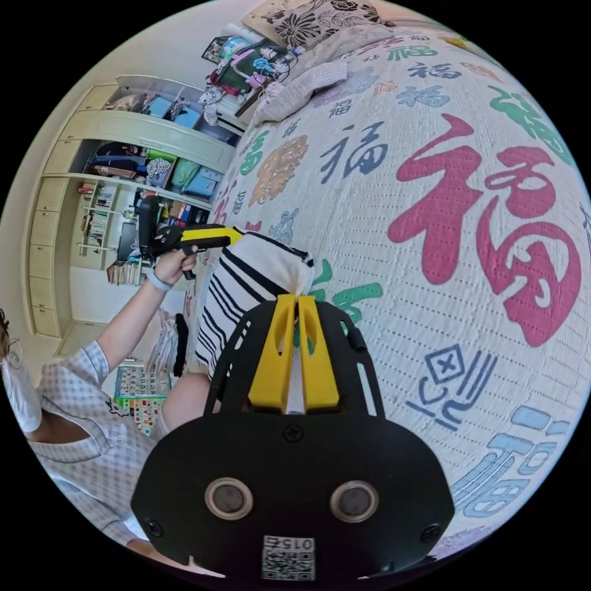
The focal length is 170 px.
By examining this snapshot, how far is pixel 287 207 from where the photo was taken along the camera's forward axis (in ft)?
0.786

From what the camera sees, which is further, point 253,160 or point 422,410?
point 253,160

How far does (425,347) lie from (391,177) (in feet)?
0.507

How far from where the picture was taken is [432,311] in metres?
0.101

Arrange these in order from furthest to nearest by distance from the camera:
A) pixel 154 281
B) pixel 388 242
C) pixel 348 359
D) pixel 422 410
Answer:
1. pixel 154 281
2. pixel 388 242
3. pixel 422 410
4. pixel 348 359

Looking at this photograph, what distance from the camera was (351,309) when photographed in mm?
150

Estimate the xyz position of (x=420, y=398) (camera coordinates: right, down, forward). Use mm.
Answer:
(95, 73, 97)

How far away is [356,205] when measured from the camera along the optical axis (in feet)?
0.509

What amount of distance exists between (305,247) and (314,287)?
2.05 inches

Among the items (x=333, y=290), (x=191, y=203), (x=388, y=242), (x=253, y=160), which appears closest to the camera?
(x=388, y=242)

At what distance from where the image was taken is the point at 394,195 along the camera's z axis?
0.413 ft

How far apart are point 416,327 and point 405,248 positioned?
0.206 ft

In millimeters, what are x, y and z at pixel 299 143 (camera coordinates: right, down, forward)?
(10, -290, 245)

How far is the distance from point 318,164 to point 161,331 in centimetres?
75.0

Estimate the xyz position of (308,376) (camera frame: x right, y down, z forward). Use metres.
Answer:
(0.006, 0.031, 0.067)

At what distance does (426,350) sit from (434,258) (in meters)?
0.068

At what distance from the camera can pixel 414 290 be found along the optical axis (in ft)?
0.367

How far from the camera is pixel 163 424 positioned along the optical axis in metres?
0.282

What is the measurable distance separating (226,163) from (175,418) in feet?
7.693

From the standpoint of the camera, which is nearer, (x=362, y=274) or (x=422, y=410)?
(x=422, y=410)

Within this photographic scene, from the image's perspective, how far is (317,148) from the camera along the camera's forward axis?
0.208 m

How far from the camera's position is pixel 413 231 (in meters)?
0.114

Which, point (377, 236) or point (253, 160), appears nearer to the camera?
point (377, 236)
